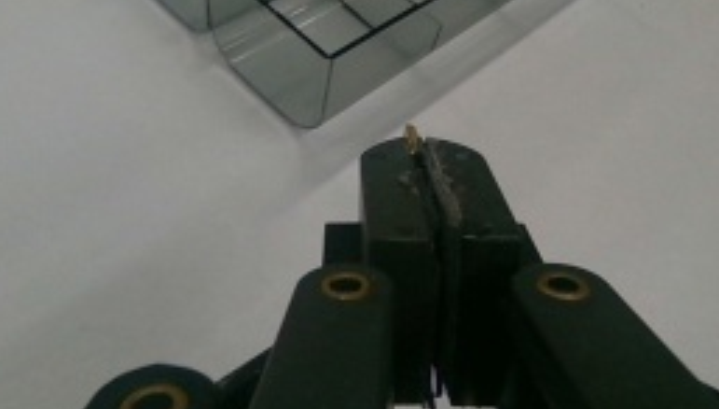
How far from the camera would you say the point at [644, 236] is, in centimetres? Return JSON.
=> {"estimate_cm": 22.1}
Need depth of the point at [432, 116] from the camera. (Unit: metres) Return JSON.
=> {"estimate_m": 0.235}
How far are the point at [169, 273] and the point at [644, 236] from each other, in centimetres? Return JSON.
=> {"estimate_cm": 16.5}
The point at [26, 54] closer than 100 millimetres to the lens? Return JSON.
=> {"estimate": false}
